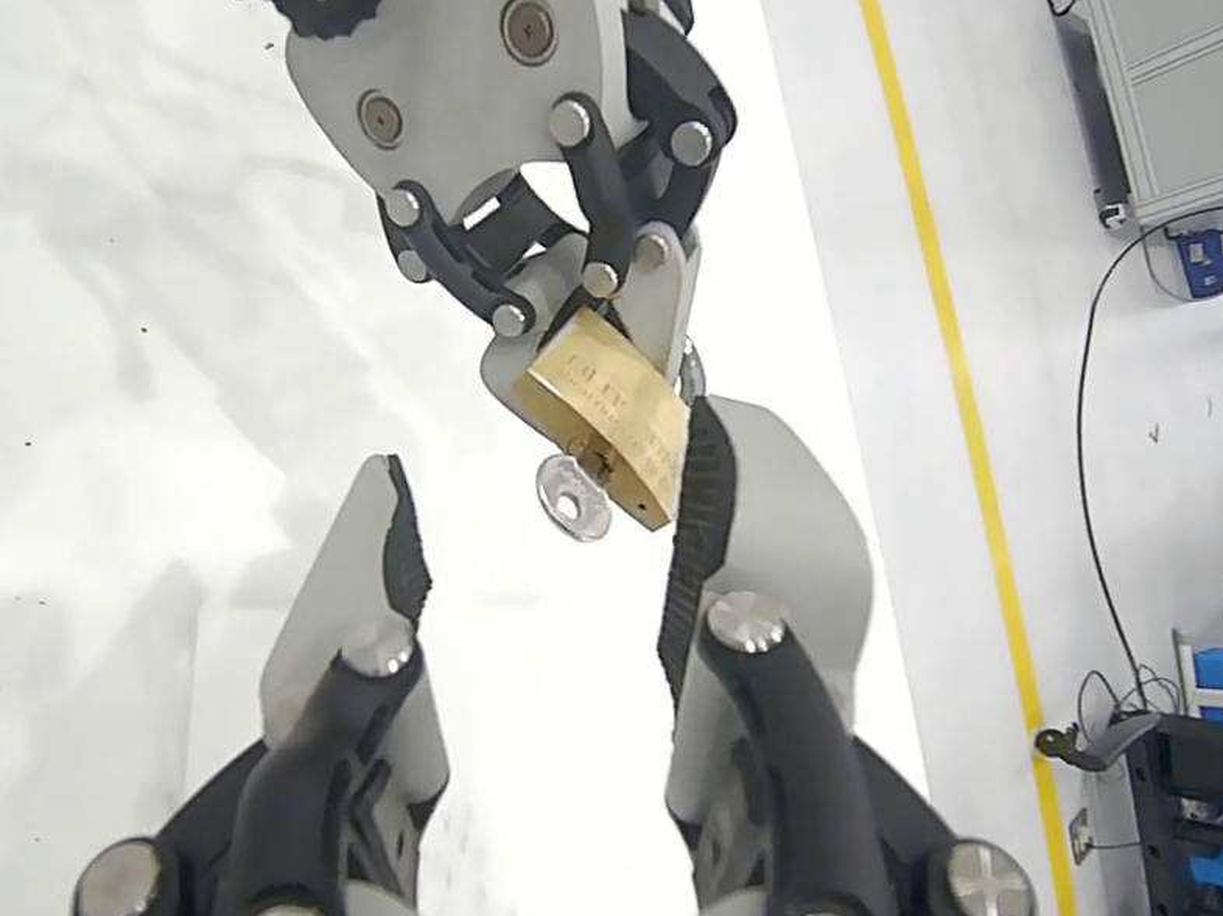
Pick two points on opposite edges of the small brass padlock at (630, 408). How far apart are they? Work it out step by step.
Actual span ≈ 2.7 cm
Opposite edges: (581, 461), (662, 375)
Span in the image = √((662 - 581)² + (461 - 375)²) = 118 px
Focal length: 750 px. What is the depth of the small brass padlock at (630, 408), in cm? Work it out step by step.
Distance = focal length × actual span / span in the image = 750 × 2.7 / 118 = 17.2 cm
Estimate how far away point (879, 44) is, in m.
1.97
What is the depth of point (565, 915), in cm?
34.6
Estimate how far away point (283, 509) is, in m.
0.30
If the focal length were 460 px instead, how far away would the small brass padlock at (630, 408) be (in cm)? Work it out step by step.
Distance = focal length × actual span / span in the image = 460 × 2.7 / 118 = 10.5 cm
